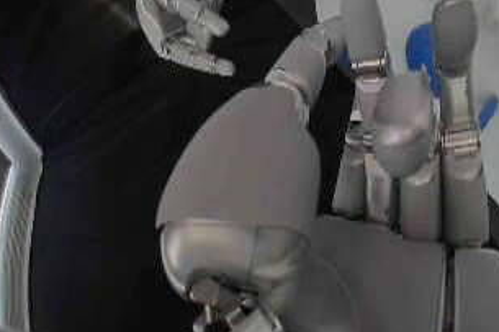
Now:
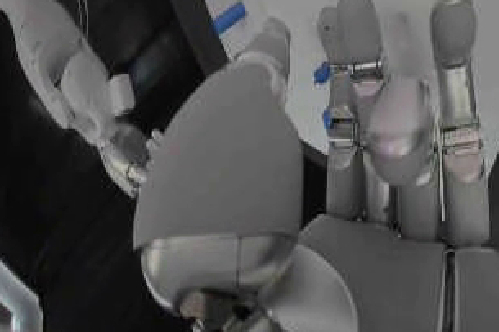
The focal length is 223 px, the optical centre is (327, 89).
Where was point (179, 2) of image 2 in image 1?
out of view
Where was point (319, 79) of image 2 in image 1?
out of view
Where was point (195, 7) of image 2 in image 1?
out of view
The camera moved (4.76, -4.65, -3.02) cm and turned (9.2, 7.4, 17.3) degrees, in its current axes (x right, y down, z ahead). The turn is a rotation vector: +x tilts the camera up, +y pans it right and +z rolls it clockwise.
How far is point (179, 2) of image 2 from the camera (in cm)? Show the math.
Same point in image 1: out of view, so can't triangulate
Depth by eye ≈ 36.3 cm
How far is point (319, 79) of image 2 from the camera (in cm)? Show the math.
Same point in image 1: out of view, so can't triangulate
Depth by eye ≈ 19.8 cm
